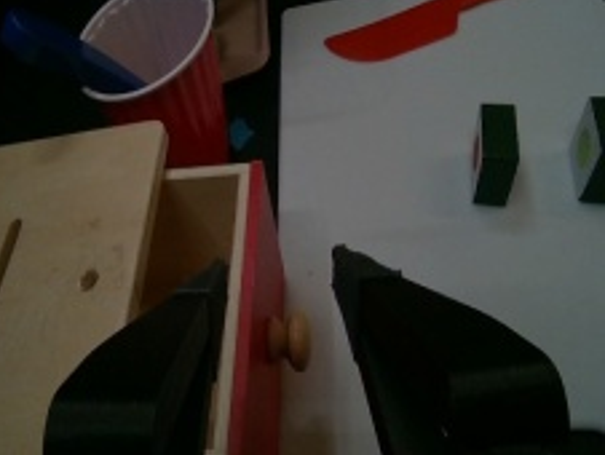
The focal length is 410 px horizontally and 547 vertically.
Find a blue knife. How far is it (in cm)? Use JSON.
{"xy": [38, 41], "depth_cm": 20.5}
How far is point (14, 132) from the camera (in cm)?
40.4
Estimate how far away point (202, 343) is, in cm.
11.4
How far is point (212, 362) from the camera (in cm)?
12.7
